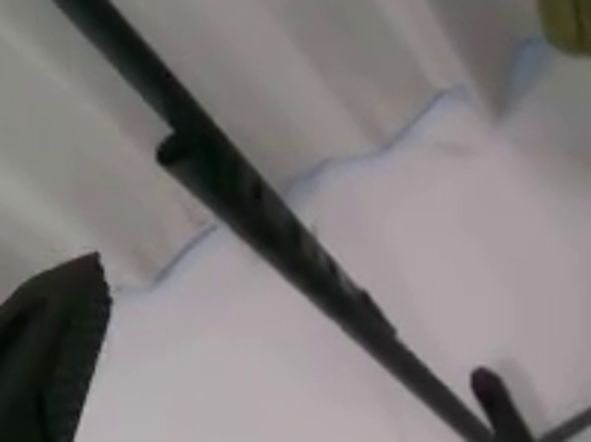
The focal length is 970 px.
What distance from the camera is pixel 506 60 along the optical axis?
141.8cm

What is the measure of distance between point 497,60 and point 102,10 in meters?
0.993

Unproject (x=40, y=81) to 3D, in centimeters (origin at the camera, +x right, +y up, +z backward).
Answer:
(-32.1, 17.4, -129.1)

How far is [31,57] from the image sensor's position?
1212 mm

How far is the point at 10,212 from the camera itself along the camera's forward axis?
4.763 ft

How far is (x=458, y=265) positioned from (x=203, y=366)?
422 millimetres

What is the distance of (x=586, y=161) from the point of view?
4.349 feet

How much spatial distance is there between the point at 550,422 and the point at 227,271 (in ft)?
1.983

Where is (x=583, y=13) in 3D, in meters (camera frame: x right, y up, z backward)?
(0.218, 0.156, -0.721)

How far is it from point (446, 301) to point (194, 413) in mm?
417

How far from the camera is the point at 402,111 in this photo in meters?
1.503

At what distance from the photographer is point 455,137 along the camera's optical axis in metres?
1.464

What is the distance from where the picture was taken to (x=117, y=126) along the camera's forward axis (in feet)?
4.312

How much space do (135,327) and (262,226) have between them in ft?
3.441

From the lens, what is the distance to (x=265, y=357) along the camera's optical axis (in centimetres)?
142.4

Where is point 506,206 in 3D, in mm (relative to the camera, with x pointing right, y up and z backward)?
(302, 20, -1352)

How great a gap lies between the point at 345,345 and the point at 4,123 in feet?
1.790

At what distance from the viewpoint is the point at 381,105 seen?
1.481 metres
